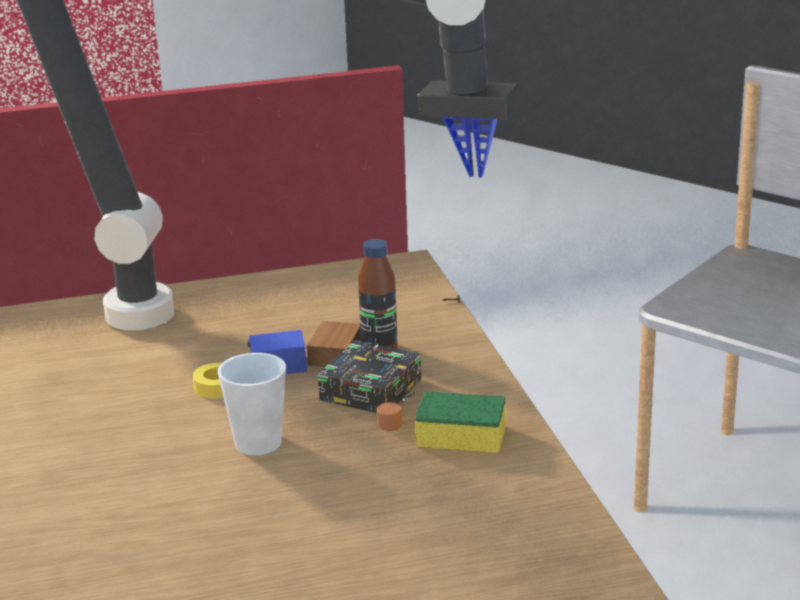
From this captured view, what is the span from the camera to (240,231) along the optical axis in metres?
2.249

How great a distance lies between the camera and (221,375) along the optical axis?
1.625m

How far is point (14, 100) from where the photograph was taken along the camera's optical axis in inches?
123.99

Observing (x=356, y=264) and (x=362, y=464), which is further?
(x=356, y=264)

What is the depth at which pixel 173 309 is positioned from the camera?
198.1 cm

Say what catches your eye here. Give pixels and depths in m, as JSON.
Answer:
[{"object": "block", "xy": [282, 348], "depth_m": 1.809}, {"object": "box", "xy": [369, 376], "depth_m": 1.736}]

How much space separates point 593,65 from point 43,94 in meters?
2.125

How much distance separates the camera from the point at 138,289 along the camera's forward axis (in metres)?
1.939

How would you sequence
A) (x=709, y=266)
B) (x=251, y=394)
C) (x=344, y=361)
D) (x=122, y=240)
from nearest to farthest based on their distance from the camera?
(x=251, y=394), (x=344, y=361), (x=122, y=240), (x=709, y=266)

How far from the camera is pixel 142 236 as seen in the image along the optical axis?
188.8 centimetres

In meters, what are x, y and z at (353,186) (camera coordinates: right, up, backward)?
(-0.073, 0.178, -2.265)

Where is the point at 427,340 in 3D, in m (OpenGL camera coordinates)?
(0.036, -0.053, -1.896)

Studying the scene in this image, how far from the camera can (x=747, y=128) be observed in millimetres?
2947

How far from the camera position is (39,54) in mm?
1814

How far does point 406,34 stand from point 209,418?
3624 mm

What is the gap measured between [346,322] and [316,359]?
0.126m

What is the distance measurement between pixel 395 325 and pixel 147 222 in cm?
35.6

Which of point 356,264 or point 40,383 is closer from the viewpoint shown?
point 40,383
